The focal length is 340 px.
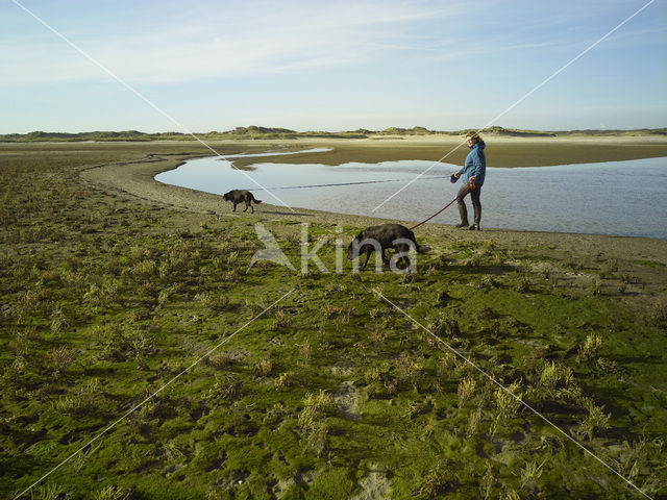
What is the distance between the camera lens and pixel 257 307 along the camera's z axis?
335 inches

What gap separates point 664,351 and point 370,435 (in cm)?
571

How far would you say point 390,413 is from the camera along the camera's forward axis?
17.1 feet

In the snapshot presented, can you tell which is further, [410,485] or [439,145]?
[439,145]

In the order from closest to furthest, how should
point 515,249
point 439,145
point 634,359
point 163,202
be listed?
point 634,359 → point 515,249 → point 163,202 → point 439,145

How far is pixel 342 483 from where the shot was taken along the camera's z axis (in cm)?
414

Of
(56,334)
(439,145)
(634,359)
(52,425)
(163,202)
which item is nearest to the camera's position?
(52,425)

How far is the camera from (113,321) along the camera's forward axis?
8.06m

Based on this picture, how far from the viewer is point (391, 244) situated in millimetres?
10758

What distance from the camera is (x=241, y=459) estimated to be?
450 centimetres

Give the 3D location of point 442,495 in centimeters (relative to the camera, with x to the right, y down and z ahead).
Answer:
(126, 284, 399)

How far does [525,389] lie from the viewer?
5.57 metres

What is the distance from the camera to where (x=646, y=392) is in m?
5.38

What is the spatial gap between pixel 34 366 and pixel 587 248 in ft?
51.8

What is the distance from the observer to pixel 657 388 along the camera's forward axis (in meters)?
5.45

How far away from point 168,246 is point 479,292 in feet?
37.7

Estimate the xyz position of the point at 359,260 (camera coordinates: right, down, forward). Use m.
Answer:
(0.85, 0.37, 11.49)

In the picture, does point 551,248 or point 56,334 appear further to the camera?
point 551,248

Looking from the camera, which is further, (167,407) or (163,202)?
(163,202)

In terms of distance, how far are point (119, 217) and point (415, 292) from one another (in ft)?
56.8

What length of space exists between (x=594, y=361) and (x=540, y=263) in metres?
4.98

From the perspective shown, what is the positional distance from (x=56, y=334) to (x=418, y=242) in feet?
36.1

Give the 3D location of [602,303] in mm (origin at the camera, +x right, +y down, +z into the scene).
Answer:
(6195, 1234, 7922)
